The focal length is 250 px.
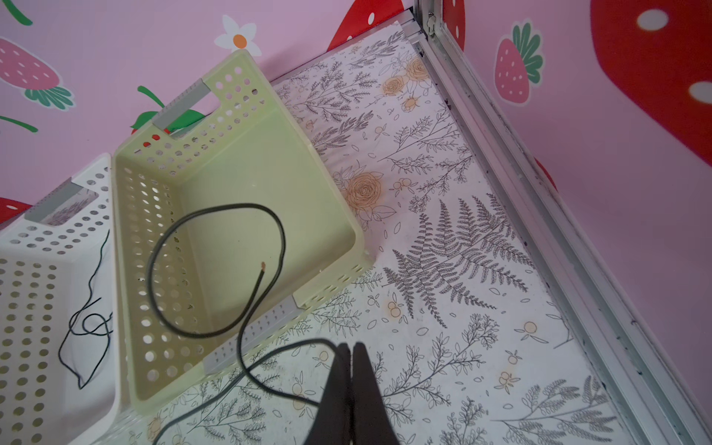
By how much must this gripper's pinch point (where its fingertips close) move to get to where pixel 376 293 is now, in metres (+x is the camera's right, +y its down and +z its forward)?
(0.025, 0.019, 0.146)

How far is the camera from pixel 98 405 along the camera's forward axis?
0.29 m

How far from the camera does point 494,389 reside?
19.1cm

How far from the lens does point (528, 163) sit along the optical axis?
0.28 metres

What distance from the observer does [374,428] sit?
0.06m

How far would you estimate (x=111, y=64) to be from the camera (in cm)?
35.5

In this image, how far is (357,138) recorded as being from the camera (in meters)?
0.31

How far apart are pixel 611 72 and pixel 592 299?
162 millimetres

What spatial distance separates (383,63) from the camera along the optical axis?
13.34 inches

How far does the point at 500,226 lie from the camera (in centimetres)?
22.8

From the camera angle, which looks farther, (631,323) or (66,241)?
(66,241)

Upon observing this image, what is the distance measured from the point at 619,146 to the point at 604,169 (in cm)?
2.3

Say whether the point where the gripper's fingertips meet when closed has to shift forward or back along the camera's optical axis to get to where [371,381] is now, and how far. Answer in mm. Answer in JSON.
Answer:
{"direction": "back", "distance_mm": 21}

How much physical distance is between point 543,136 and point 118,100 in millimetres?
588

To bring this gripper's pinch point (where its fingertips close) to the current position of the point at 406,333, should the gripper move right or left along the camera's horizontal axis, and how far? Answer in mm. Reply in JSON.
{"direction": "right", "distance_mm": 50}

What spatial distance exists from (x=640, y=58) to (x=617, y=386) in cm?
20.0

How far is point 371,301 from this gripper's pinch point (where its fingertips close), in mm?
149

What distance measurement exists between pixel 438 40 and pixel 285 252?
349 millimetres

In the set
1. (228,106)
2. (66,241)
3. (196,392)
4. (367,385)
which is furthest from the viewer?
(66,241)

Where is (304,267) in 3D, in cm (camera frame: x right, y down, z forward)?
(-5.1, 5.1, 26.9)

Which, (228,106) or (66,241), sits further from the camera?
(66,241)

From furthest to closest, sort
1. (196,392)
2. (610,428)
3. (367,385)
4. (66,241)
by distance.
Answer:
(66,241) → (196,392) → (610,428) → (367,385)

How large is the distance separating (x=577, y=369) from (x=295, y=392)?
227 mm

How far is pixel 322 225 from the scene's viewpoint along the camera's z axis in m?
0.28

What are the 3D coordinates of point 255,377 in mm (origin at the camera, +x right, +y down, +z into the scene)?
(-95, 149, 247)

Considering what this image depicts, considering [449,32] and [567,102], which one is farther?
[449,32]

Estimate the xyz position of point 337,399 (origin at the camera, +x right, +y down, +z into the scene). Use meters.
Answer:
(-0.004, 0.046, 0.067)
